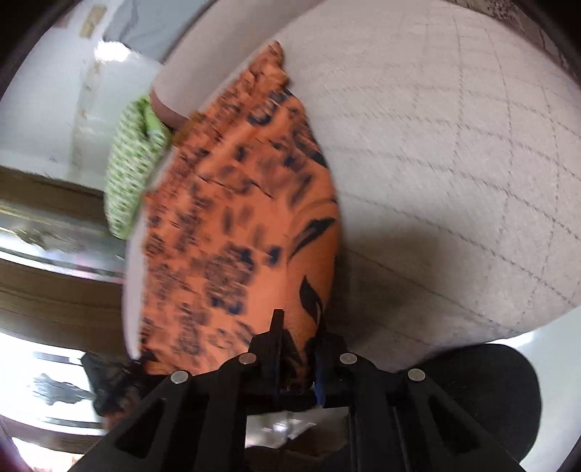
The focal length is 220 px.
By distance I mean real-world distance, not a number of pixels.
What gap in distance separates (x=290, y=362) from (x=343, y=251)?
81 mm

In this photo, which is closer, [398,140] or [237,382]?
[237,382]

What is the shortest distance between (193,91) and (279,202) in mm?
641

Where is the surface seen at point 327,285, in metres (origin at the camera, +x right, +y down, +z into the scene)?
(0.017, 0.015, 0.111)

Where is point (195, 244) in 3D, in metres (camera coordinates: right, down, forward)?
(-0.116, -0.014, 0.246)

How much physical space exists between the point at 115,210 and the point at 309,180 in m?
0.885

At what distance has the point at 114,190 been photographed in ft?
2.058

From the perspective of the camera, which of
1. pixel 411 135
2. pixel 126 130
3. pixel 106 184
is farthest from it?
pixel 106 184

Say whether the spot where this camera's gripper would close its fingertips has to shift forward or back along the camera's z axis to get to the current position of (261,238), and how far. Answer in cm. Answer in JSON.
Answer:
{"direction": "forward", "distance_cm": 4.2}

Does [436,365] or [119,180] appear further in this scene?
[119,180]

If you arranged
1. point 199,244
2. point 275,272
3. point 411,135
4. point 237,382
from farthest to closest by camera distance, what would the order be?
1. point 199,244
2. point 275,272
3. point 411,135
4. point 237,382

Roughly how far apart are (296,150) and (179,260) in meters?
0.212

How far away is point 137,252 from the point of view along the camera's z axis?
626 millimetres

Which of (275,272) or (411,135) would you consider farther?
(275,272)

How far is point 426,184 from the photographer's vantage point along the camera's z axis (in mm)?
110

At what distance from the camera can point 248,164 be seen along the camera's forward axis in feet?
0.662

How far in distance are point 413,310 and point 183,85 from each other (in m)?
0.771

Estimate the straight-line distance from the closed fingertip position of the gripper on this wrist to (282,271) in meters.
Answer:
0.037

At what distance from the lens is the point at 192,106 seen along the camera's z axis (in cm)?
54.3

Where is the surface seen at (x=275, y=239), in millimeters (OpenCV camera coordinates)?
(-13, -12, 161)

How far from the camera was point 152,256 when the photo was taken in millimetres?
379

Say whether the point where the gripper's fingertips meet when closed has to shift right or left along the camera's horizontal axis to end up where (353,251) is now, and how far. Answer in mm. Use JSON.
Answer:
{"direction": "right", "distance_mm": 36}

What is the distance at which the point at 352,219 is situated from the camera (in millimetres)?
141

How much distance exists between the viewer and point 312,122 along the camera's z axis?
0.605 ft

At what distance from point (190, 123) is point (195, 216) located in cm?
29.3

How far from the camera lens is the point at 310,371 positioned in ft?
0.277

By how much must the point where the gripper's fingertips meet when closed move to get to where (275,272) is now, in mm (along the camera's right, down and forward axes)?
(-14, -25, 29)
